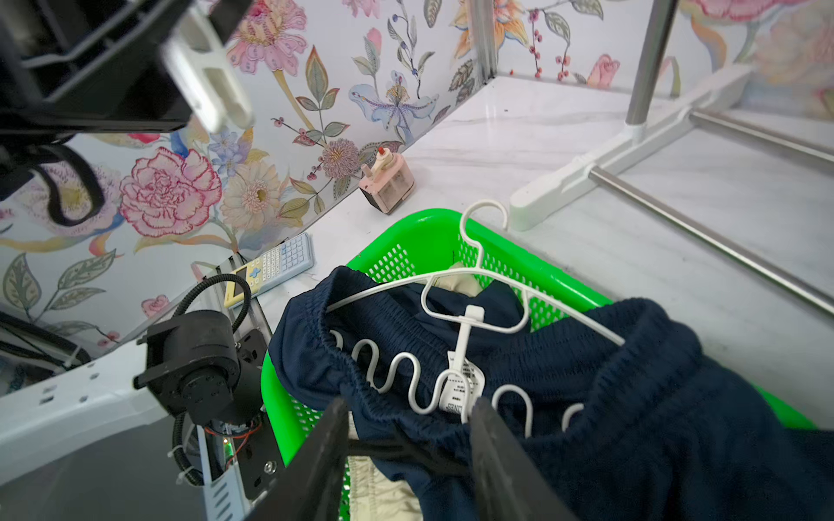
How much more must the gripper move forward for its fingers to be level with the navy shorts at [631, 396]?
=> 42 mm
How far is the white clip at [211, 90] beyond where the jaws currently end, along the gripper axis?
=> 70 mm
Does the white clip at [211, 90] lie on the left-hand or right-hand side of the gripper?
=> left
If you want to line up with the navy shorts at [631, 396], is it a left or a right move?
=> right
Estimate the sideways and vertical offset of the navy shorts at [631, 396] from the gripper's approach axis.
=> 116 mm to the right, then 43 mm down
